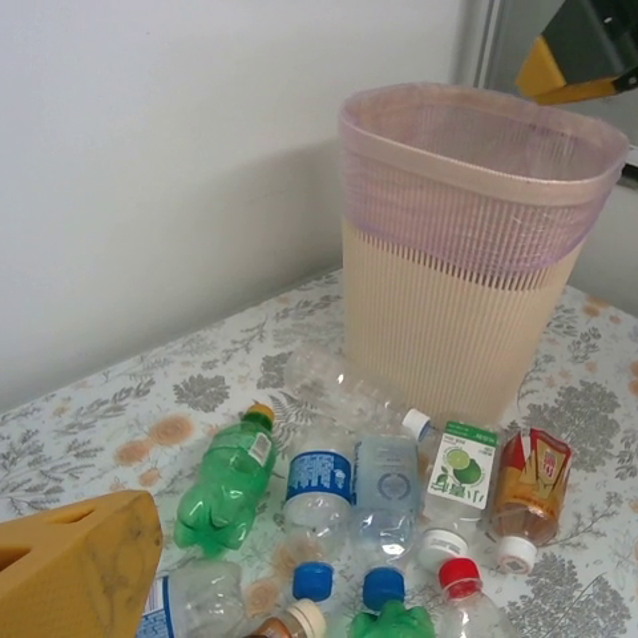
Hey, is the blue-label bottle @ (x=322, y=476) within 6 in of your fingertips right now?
no
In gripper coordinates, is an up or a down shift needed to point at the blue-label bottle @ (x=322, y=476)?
down
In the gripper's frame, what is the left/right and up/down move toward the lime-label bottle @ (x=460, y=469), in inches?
2.1 in to the right; 10.3 in down
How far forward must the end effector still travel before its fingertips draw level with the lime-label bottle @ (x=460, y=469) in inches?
12.1 in
